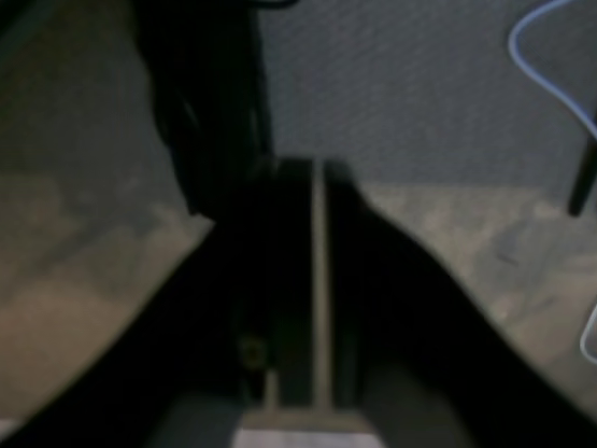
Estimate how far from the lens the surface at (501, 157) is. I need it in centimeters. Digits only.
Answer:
61.5
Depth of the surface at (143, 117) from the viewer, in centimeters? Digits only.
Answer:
59.5
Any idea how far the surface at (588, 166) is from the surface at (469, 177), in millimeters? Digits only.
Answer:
126
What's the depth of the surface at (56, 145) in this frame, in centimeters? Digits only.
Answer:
61.6
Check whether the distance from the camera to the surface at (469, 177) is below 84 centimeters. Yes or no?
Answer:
Yes
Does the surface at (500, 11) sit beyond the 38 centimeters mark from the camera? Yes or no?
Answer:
Yes
